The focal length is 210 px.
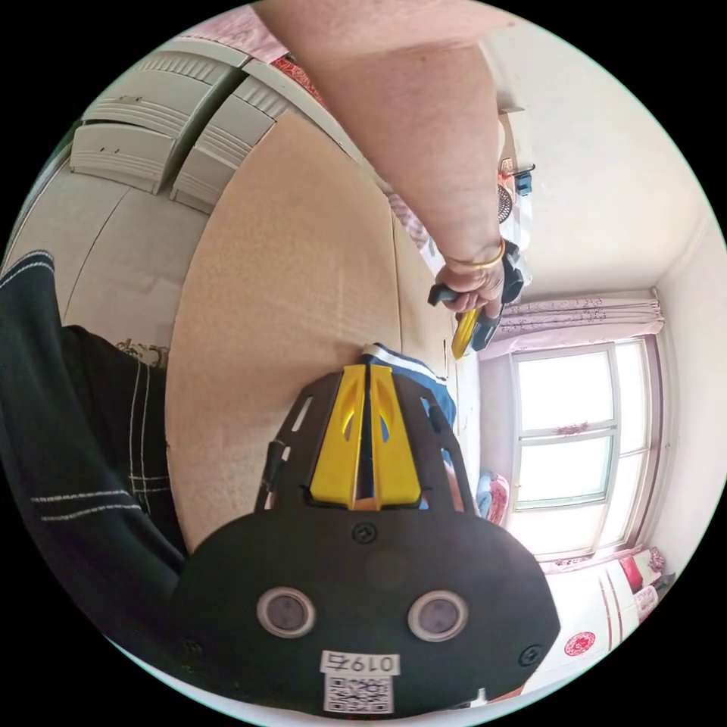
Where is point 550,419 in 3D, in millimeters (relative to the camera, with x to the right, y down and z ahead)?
(4067, 1073, 3616)

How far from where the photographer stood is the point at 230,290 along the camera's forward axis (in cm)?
23.8

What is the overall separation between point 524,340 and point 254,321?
487.1 cm

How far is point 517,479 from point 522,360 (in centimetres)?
265.8

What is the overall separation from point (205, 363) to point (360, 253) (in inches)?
16.68

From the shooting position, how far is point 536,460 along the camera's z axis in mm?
3614

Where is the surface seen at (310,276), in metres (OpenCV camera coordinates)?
(-0.099, -0.166, 0.351)

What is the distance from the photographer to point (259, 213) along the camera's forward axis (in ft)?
0.87

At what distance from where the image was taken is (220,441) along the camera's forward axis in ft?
0.70

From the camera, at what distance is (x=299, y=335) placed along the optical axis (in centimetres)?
32.8

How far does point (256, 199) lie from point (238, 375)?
0.946 feet

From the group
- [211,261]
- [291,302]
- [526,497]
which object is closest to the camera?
[211,261]

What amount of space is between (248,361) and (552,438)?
5.58 meters

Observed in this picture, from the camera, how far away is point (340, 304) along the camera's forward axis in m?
0.41

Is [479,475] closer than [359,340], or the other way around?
[359,340]

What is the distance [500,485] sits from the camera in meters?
3.13

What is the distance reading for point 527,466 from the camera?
3689 millimetres

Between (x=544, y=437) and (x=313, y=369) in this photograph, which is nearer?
(x=313, y=369)

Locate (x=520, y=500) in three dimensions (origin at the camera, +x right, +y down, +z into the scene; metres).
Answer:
(3.517, 2.945, 3.571)

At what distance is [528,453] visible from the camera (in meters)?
3.74

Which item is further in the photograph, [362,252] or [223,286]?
[362,252]

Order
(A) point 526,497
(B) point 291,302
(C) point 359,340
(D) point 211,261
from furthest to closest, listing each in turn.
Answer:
1. (A) point 526,497
2. (C) point 359,340
3. (B) point 291,302
4. (D) point 211,261
